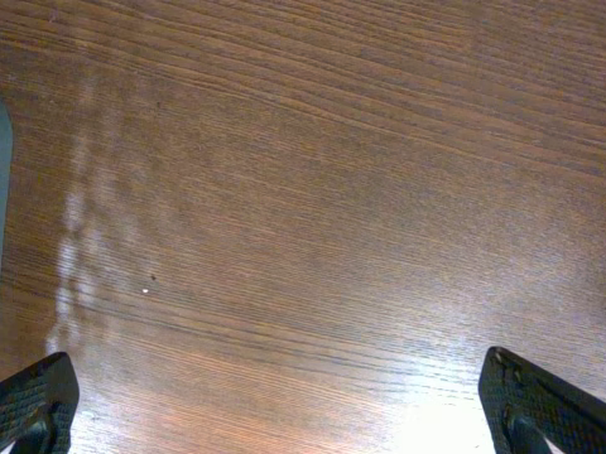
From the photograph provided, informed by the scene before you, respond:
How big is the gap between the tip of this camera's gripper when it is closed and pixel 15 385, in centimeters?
5.3

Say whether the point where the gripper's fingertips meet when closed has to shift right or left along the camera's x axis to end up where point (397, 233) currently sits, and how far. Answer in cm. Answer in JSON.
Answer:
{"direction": "right", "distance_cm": 6.3}

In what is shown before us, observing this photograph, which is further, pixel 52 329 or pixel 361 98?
pixel 52 329

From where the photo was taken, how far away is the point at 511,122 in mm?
232

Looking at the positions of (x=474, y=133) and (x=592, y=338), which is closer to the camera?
(x=474, y=133)

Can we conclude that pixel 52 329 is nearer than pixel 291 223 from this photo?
No

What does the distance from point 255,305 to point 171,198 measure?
8.9 cm

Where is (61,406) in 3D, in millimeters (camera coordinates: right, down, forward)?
(-53, 40, 87)

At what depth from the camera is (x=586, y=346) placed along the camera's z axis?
0.27 meters

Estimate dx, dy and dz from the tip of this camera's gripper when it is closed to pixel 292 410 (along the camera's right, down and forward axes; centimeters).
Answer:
(-0.2, 10.0, 20.3)

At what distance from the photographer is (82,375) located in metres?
0.30

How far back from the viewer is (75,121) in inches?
9.45

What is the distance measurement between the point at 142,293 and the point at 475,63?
0.25 m

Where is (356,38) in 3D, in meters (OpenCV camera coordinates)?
(0.028, -0.101, 0.221)

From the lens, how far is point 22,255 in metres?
0.27

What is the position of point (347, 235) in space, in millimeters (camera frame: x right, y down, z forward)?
(27, 5, 255)

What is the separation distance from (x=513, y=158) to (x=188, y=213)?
0.637 ft

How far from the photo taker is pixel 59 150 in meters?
0.25

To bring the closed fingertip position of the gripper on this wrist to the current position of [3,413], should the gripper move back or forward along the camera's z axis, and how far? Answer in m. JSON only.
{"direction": "back", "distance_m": 0.026}

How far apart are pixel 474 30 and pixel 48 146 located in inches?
10.03

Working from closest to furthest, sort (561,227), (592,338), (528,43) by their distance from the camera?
1. (528,43)
2. (561,227)
3. (592,338)

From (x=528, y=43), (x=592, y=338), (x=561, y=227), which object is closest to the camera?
(x=528, y=43)

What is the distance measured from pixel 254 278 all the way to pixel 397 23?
17.0cm

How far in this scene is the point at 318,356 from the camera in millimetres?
283

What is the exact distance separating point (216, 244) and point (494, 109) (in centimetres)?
18.0

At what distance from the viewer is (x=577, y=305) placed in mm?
263

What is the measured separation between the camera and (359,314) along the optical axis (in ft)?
0.89
